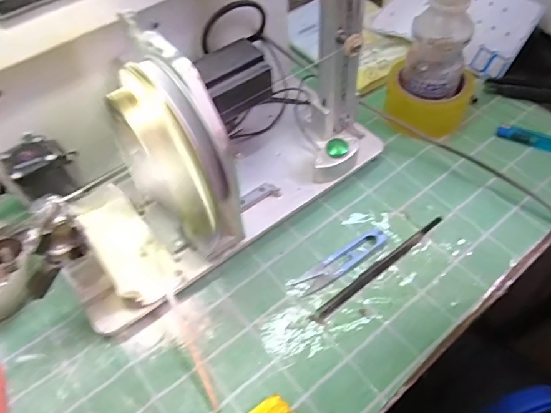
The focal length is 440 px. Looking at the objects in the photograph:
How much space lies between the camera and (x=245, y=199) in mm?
453

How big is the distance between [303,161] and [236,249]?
13.1cm

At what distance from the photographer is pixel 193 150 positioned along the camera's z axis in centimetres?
28.1

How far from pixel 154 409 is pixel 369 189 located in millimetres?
296

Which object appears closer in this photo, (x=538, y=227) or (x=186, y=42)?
(x=538, y=227)

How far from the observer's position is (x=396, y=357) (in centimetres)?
37.1

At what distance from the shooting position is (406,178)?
0.486 meters

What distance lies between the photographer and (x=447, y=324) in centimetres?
38.4

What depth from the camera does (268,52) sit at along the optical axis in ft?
1.686

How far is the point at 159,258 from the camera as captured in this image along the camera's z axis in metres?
0.412

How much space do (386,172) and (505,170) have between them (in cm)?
12.7

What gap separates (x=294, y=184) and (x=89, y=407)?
0.904 feet

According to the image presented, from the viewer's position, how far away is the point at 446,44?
1.470ft

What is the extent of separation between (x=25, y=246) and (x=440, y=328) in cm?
33.9

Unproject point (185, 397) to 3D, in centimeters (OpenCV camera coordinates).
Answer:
(-7.5, 15.8, 36.1)

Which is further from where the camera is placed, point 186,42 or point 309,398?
point 186,42

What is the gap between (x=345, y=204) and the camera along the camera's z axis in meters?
0.466

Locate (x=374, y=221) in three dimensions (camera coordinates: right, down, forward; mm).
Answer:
(101, 16, 447)

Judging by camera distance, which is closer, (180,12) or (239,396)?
(239,396)

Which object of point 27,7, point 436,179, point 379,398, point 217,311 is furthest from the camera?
point 436,179

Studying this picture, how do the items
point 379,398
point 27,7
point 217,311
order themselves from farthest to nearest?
point 217,311 > point 379,398 > point 27,7

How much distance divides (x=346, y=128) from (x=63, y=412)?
39.2 cm

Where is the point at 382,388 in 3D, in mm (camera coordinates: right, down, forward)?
(87, 149, 357)
